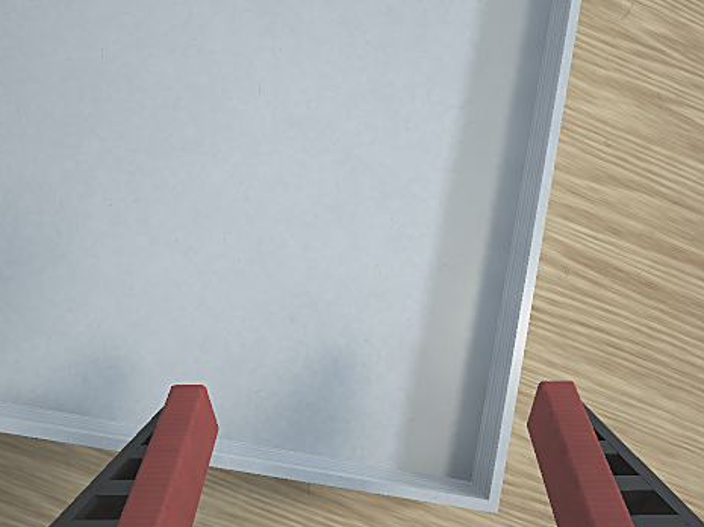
* **distance camera to the tray at (x=270, y=214):** 19.0 centimetres.
* **the spot at (x=323, y=146) distance to camera:** 19.4 centimetres.
* **distance from camera to the spot at (x=286, y=31):** 19.7 centimetres.
